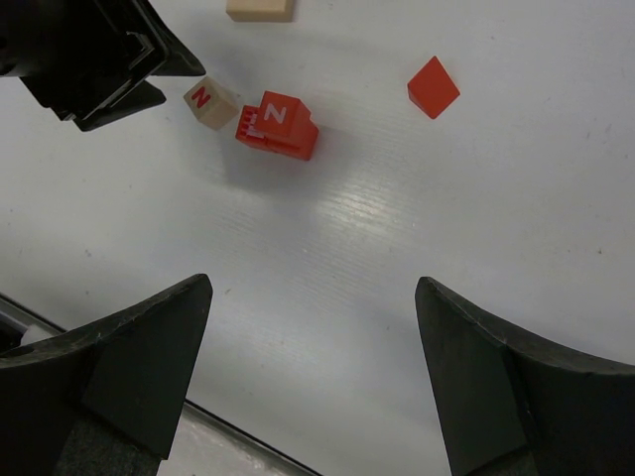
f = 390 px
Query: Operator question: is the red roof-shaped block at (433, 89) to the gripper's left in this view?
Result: Nope.
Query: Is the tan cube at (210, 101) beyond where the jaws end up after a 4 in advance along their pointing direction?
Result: Yep.
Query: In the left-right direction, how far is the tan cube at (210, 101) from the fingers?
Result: To line the gripper up with the tan cube at (210, 101), it needs to move 3.7 in left.
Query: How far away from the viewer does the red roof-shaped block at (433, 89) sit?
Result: The camera sees the red roof-shaped block at (433, 89) at a depth of 11.7 in.
